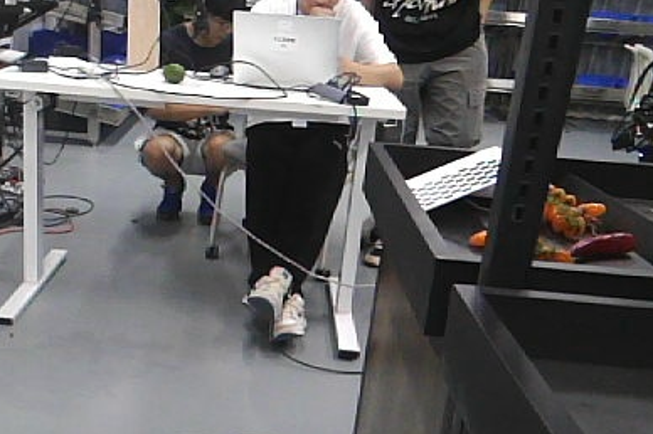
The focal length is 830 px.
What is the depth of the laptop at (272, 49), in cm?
248.2
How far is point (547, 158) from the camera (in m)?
0.892
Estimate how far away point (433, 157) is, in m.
1.682
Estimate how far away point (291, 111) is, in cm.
240.2
